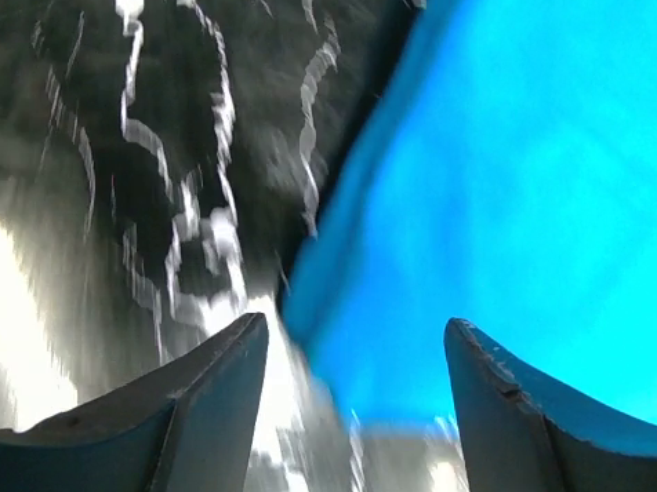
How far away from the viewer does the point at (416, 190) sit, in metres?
0.183m

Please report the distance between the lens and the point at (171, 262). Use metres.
0.168m

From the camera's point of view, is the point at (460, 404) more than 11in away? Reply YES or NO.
NO

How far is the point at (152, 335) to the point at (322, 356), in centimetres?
5.6cm

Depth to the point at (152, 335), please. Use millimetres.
172mm

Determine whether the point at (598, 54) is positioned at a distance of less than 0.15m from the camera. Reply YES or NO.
NO

